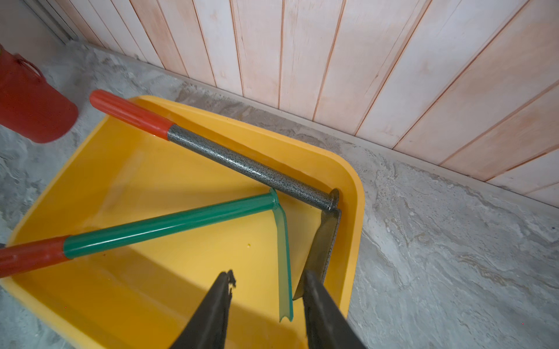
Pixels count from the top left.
Input: In image space from the wrist cam, does the gripper go up or down toward the red grip at (109, 103)?
Output: up
Input: From the tips of the fingers, how far forward along the approach axis is the red grip at (109, 103)? I need it in centimeters. No need to be exact. Number only.
Output: 17
Input: For the red grip at (109, 103), what's the left/right correction for the gripper? I need it in centimeters. No need to be exact. Number only. Positive means right.
Output: -19
